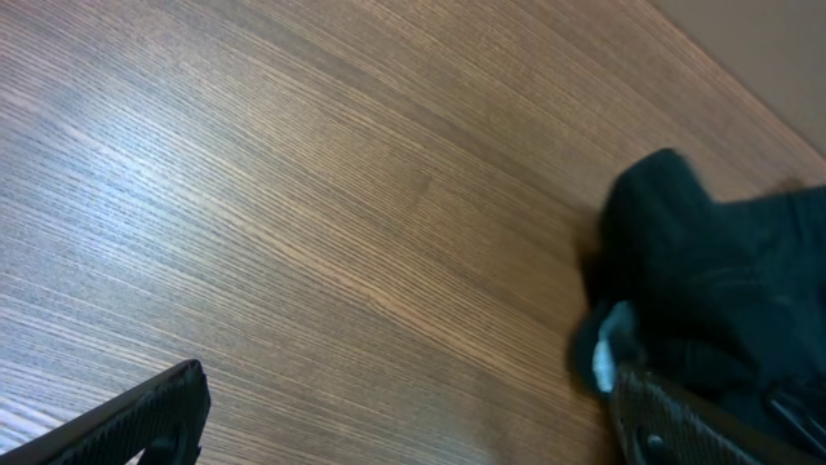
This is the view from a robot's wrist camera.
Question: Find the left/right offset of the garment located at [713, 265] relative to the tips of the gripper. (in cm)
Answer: right: 18.7cm

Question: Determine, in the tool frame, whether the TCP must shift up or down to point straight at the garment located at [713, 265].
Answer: down

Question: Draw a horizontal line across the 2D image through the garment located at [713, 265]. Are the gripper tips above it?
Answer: no

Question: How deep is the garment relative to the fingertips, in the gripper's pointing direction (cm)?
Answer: ~15.3cm

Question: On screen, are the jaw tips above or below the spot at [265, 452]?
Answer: above

